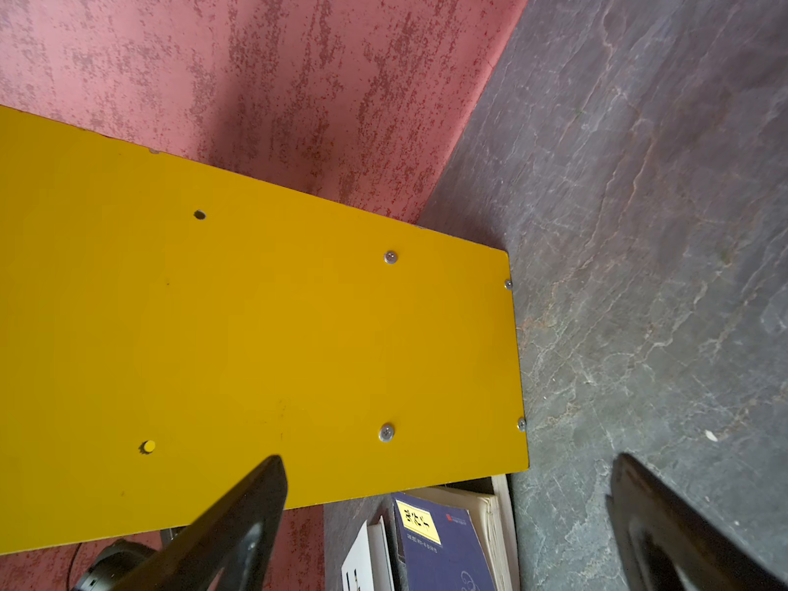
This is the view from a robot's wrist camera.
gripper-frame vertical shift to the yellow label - down 28.9 cm
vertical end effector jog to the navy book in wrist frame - down 28.3 cm
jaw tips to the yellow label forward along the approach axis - 15.6 cm
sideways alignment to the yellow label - left 2.6 cm
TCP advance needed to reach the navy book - 11.3 cm
